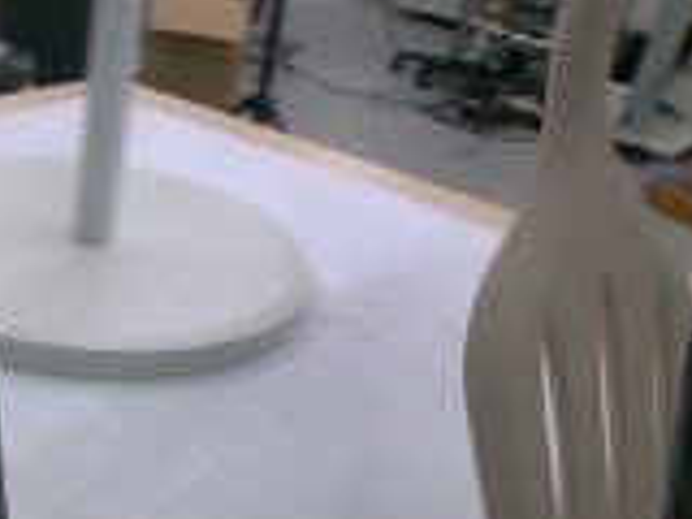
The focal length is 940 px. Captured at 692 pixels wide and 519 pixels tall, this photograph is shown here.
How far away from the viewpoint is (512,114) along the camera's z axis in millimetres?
3551

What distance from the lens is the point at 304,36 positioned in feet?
13.11

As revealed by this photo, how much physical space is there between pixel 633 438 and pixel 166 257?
262 mm

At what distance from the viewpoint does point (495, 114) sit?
355.0cm

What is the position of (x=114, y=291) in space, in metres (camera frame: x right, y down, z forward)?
(-0.097, 0.014, 0.384)

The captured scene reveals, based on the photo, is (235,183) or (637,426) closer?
(637,426)

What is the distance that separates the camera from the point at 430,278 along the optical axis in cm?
49.4

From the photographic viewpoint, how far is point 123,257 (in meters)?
0.41

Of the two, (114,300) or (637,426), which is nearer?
(637,426)

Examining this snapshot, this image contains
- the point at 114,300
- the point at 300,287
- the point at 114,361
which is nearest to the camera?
the point at 114,361

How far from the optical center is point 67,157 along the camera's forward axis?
511 mm

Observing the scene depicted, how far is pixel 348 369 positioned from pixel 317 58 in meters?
3.54

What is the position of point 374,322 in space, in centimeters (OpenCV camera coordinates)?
(1.2, 2.9, 43.5)

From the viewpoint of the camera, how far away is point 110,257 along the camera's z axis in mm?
411

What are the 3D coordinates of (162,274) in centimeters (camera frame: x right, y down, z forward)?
(-8.1, 0.7, 40.8)

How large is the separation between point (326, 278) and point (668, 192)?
2.71m

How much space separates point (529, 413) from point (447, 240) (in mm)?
363

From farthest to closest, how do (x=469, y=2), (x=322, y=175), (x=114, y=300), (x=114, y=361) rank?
(x=469, y=2), (x=322, y=175), (x=114, y=300), (x=114, y=361)

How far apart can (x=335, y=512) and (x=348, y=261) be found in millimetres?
208

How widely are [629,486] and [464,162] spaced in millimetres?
2832

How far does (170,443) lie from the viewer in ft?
1.04

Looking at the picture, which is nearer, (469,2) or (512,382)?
(512,382)

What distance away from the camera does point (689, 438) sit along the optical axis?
0.10 metres
